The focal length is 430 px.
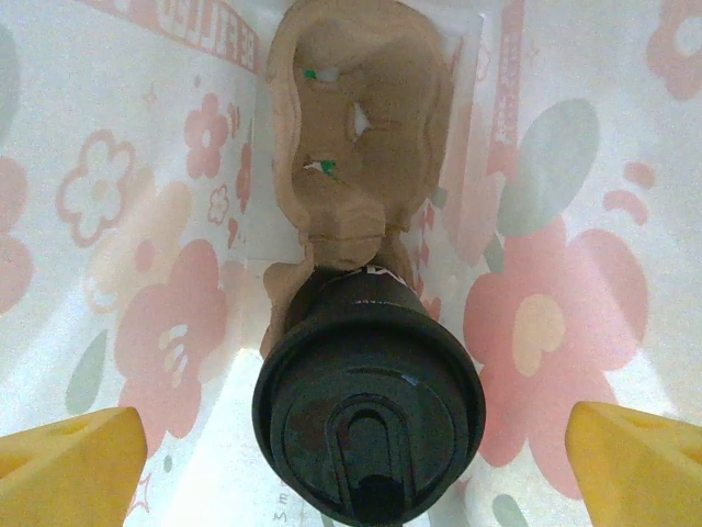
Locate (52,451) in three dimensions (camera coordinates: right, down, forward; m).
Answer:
(-0.050, 0.031, 0.071)

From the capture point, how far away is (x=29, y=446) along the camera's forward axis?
0.241 ft

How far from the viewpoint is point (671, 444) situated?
0.232 feet

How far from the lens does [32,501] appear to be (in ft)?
0.208

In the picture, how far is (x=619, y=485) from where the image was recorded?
78 millimetres

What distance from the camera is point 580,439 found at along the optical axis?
9.0cm

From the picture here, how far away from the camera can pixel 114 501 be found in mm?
84

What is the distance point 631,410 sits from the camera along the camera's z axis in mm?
85

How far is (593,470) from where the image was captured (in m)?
0.085

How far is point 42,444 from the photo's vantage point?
74mm
